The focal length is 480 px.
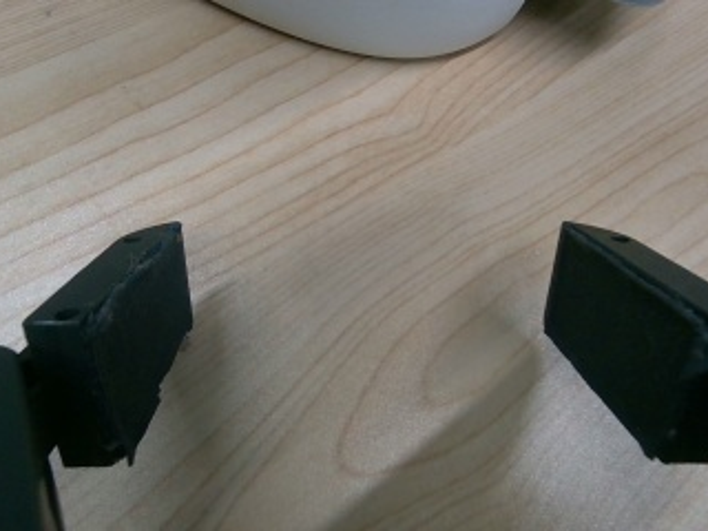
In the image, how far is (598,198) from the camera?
129mm

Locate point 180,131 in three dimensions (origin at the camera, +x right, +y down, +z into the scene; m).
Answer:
(-0.045, -0.035, 0.123)

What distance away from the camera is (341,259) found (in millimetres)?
112

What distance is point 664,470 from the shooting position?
0.325 feet

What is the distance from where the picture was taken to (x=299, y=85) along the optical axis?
13.5 centimetres

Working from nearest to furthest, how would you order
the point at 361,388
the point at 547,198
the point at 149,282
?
the point at 149,282 < the point at 361,388 < the point at 547,198

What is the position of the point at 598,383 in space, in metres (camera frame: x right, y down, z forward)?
(0.043, 0.021, 0.085)

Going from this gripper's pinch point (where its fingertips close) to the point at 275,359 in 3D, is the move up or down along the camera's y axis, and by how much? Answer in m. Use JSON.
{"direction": "down", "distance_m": 0.024}

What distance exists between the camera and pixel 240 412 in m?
0.10

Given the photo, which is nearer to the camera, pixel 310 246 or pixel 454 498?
pixel 454 498

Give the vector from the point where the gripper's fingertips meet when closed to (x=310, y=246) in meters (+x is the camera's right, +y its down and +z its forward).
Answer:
(-0.011, 0.000, 0.005)

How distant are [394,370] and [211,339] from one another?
0.04 m

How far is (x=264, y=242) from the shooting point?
0.11 meters

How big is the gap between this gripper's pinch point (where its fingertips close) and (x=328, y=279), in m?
0.01

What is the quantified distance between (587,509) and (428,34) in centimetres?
12.0

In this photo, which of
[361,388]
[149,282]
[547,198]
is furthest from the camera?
[547,198]

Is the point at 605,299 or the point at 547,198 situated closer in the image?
the point at 605,299

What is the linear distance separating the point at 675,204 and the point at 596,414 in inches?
2.58

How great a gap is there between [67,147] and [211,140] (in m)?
0.04

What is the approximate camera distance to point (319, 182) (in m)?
0.12

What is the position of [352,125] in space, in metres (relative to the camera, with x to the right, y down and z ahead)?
(0.000, -0.038, 0.130)

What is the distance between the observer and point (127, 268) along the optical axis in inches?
2.84

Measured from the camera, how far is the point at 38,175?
0.11 metres

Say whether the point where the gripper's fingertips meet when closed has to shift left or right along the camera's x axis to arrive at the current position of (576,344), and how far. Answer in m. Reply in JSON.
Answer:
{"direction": "right", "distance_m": 0.041}

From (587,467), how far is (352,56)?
4.77 inches

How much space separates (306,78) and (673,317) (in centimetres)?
10.8
